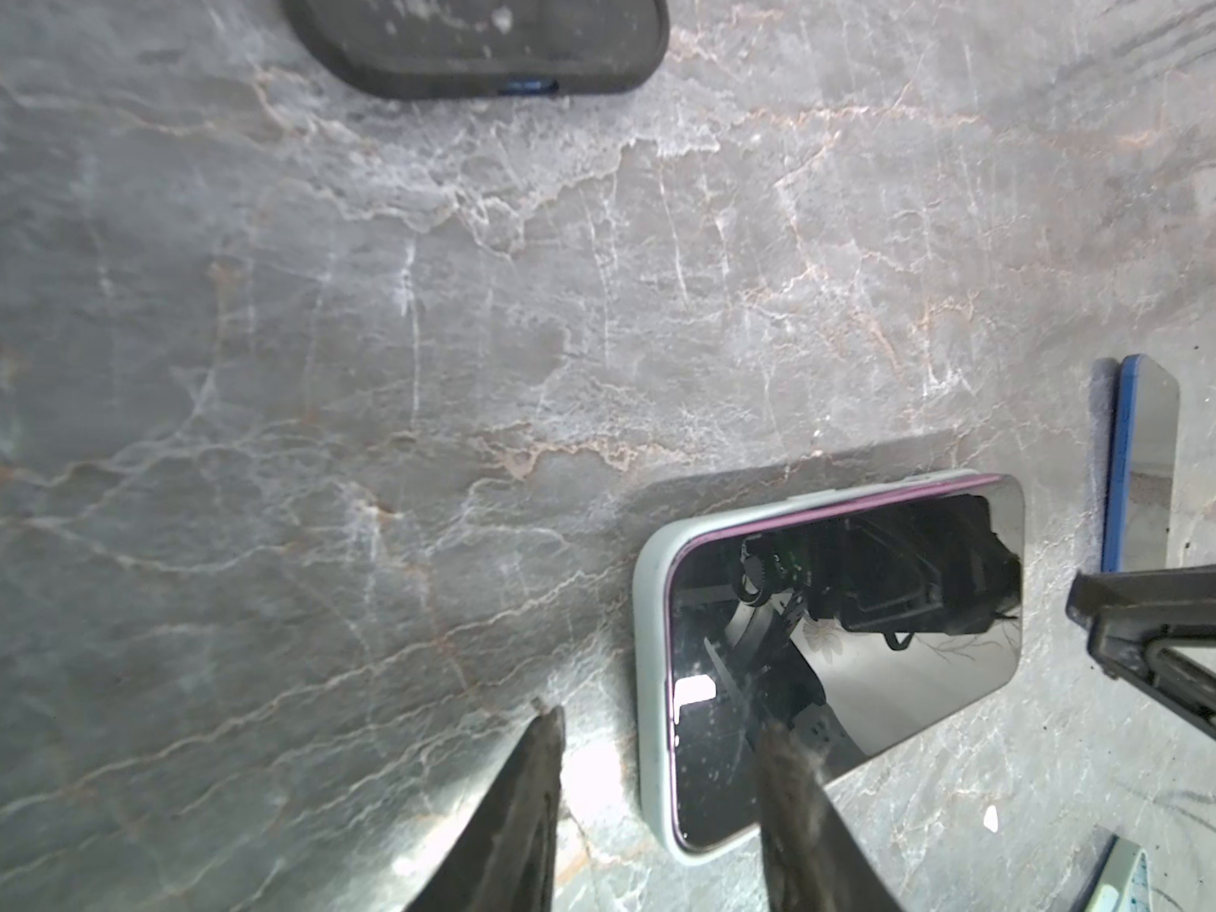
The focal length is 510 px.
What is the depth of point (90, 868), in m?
0.073
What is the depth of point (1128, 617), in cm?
15.5
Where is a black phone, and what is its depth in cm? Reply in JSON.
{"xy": [407, 49], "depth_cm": 8.6}
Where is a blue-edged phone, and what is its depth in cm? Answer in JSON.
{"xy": [1147, 403], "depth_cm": 27.9}
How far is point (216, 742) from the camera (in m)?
0.080
